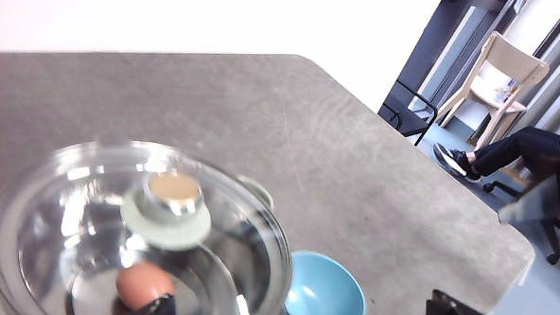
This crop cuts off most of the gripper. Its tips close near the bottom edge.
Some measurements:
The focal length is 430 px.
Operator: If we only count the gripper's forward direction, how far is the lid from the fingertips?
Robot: 28.0 cm.
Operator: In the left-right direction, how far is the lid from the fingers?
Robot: Left 19.7 cm.
